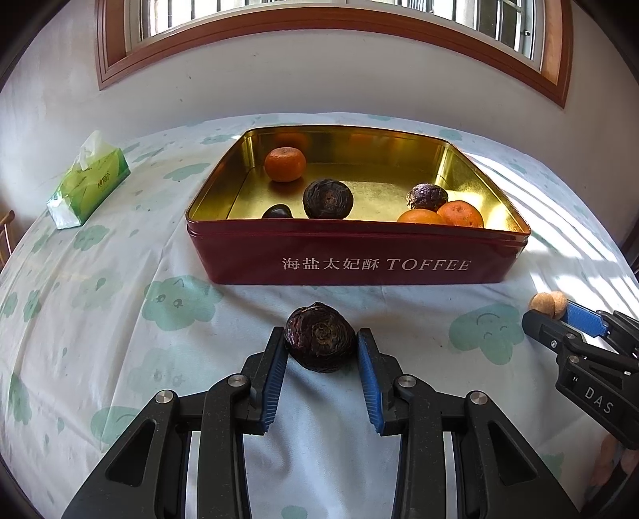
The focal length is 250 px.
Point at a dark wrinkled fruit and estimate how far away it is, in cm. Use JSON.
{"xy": [320, 339], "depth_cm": 10.5}
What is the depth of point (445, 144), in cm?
23.3
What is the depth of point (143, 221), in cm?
20.3
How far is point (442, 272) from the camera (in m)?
0.147
